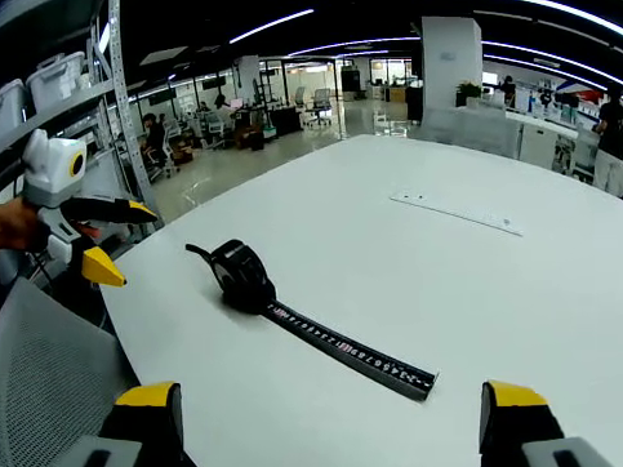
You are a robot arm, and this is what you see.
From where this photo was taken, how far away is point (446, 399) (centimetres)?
20.5 cm
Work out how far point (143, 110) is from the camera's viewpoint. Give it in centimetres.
481.9 cm
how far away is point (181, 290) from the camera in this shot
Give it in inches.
16.2 in
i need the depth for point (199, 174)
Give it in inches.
150.7 in
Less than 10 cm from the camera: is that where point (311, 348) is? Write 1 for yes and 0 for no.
0
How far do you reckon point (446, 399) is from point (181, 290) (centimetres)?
41.1 cm
